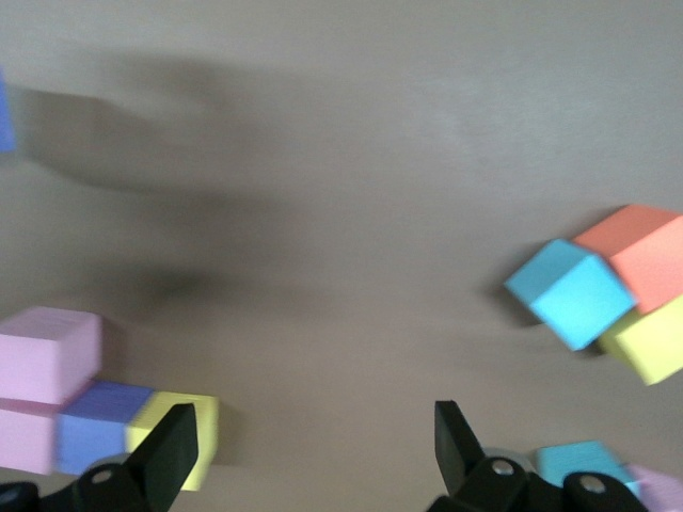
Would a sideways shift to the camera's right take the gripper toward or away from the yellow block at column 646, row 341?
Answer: Toward.
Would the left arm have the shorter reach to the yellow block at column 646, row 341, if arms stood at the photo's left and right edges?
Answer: No.
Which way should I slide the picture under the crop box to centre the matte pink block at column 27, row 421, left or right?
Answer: Right.
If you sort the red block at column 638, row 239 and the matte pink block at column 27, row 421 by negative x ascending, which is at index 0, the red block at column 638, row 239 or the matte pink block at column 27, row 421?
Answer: The red block.
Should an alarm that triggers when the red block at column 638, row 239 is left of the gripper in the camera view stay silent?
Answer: Yes.
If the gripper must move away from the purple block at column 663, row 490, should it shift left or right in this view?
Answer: Left.
